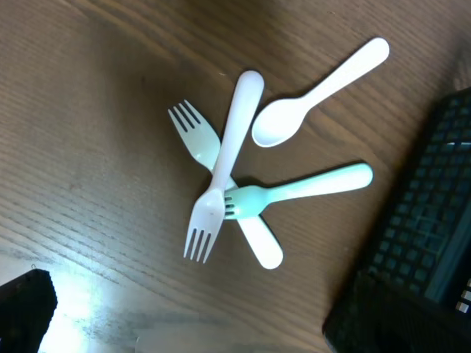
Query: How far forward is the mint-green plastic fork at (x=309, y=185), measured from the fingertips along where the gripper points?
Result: 0.182 m
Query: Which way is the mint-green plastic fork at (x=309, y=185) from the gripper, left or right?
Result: Right
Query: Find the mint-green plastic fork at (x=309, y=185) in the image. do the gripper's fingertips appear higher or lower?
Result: Lower
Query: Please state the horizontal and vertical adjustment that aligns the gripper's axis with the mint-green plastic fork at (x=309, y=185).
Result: Right by 0.097 m and down by 0.064 m
